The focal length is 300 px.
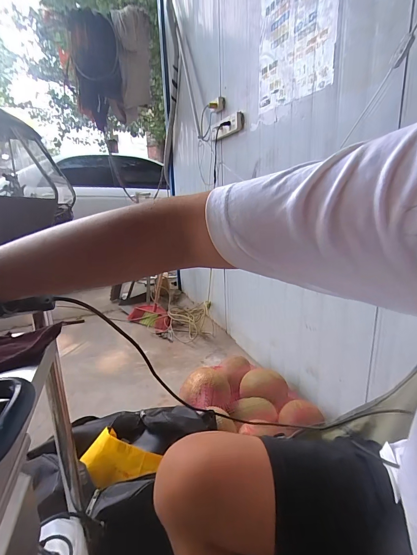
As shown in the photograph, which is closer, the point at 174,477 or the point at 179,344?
the point at 174,477

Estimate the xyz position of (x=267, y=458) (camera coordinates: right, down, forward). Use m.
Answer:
(0.080, 0.247, 0.414)

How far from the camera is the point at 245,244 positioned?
0.24 m

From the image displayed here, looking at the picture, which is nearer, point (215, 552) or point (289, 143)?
point (215, 552)

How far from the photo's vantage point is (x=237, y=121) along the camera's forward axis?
1.33 m

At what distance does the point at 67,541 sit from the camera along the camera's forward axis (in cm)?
46.9

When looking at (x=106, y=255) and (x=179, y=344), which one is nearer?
(x=106, y=255)

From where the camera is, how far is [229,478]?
39.2cm

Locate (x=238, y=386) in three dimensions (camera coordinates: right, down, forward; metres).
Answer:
(0.114, 0.412, 1.144)

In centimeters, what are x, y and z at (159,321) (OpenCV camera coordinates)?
(-32.3, 29.3, 200.7)

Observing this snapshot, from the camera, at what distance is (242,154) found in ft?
4.55

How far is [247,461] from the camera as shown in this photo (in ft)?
1.33

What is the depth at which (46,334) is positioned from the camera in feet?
1.18

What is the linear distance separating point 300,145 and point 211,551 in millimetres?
1053

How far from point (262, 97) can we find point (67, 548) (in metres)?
1.40

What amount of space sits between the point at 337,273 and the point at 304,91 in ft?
3.17

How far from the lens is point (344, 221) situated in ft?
0.71

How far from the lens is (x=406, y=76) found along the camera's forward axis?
663 millimetres

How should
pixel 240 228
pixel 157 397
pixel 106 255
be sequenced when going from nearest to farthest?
pixel 240 228
pixel 106 255
pixel 157 397

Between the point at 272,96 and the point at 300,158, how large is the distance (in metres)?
0.31

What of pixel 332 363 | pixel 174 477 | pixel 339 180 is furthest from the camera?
pixel 332 363

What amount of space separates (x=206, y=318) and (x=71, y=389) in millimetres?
915

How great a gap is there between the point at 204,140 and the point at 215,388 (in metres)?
1.25
